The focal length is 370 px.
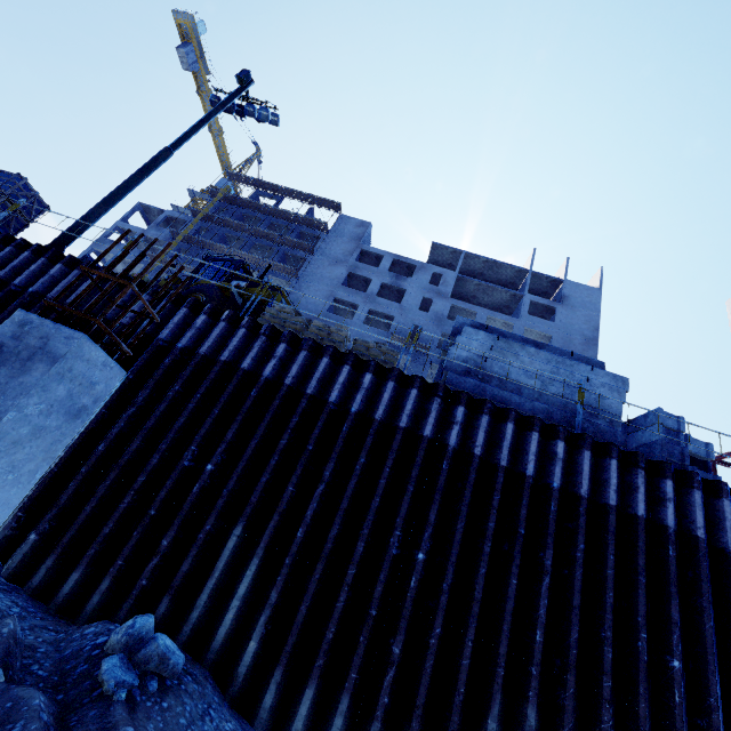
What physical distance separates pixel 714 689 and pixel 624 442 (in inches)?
159

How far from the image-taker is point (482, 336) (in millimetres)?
9203

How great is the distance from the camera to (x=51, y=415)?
8.82 feet

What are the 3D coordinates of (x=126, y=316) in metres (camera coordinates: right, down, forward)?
(-5.34, -1.08, 8.16)

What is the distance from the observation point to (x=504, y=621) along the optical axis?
18.5ft

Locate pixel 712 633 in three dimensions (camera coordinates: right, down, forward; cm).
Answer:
(538, 416, 568)

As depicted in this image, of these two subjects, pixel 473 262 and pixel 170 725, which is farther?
pixel 473 262

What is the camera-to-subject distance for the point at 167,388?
7.49 metres

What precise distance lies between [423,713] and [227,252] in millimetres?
43110

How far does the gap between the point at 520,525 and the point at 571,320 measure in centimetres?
3892

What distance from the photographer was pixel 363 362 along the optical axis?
8000mm

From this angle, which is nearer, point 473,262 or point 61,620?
point 61,620

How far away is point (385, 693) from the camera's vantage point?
5.16m

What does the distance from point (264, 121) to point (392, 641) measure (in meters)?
19.2

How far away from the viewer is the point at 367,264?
45750mm

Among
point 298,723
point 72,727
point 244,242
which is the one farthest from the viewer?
point 244,242

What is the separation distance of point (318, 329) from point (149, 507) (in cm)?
521

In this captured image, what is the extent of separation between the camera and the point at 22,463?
259 centimetres

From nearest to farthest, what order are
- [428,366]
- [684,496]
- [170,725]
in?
[170,725] < [684,496] < [428,366]

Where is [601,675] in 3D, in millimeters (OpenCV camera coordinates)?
(3469, 4560, 5375)

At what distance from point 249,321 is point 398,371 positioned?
352cm

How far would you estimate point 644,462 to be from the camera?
703cm

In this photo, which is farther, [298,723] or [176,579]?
[176,579]
